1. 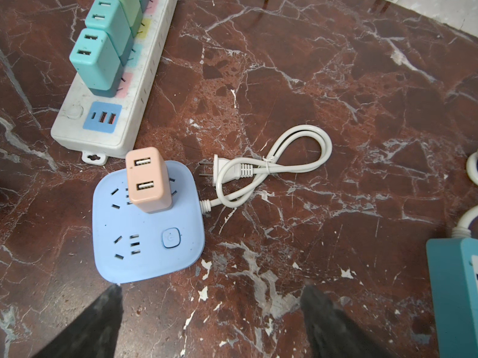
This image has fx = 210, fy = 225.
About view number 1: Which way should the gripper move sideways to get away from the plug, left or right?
right

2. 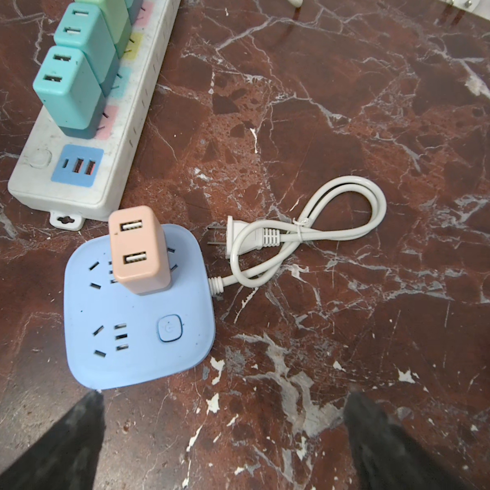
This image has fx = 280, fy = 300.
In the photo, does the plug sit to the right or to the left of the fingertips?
left

